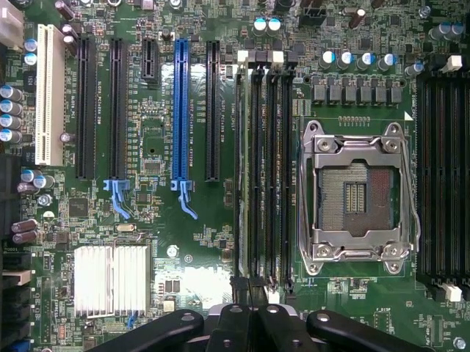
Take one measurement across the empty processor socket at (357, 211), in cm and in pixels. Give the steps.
True size ≈ 8.3 cm
Edge pixels: (357, 261), (359, 135)
Apparent size = √((359 − 357)² + (261 − 135)²) = 126 px
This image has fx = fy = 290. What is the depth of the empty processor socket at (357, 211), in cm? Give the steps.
Distance = focal length × true size ÷ apparent size = 290 × 8.3 ÷ 126 = 19.1 cm
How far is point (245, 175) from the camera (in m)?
0.190
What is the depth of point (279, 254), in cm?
19.0
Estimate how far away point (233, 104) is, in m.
0.192
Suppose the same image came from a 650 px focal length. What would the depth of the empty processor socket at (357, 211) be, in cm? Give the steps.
Distance = focal length × true size ÷ apparent size = 650 × 8.3 ÷ 126 = 42.8 cm
